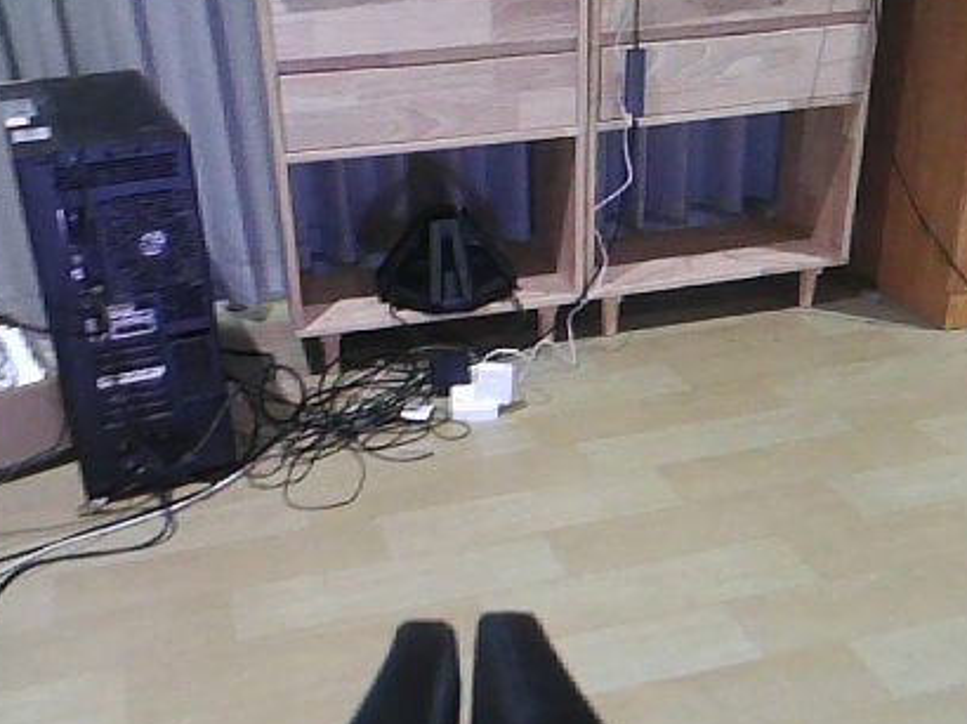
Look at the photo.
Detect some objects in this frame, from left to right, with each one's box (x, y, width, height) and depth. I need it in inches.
- black computer tower: [0, 71, 238, 427], 66.0 in
- white power adapter: [448, 384, 52, 38], 84.5 in
- white power adapter: [469, 361, 50, 45], 84.2 in

